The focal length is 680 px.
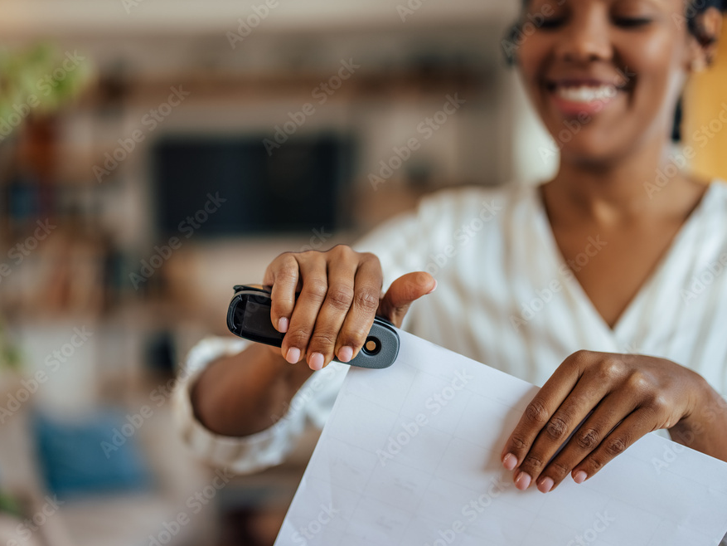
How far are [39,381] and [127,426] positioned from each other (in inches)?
70.4

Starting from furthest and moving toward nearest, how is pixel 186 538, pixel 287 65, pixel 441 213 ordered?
pixel 287 65
pixel 186 538
pixel 441 213

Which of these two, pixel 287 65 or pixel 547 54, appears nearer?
pixel 547 54

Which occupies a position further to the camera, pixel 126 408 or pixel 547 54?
pixel 126 408

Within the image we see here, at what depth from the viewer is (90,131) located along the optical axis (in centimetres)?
430

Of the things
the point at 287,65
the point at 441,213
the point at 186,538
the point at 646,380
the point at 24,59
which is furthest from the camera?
the point at 287,65

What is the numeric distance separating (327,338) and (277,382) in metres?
0.23

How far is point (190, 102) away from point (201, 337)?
1459 mm

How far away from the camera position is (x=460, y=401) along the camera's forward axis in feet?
1.91

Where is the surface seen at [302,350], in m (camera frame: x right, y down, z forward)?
(-0.05, 0.07, 0.59)

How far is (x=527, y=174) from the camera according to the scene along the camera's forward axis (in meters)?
3.55

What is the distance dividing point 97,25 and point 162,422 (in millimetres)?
2590

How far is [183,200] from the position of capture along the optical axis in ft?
14.0

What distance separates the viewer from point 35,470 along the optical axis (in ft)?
7.09

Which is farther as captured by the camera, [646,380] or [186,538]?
[186,538]

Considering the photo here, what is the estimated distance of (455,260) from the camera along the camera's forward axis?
1.00 meters

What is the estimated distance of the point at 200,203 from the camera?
4255 mm

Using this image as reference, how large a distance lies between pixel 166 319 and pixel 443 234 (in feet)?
11.2

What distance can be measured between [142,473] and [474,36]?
312 cm

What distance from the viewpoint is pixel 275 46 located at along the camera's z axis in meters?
4.24

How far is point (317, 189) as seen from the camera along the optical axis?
13.9ft

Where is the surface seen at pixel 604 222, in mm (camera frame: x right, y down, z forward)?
(347, -72, 978)

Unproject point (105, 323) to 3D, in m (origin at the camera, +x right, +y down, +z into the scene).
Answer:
(-1.60, 0.31, 4.22)
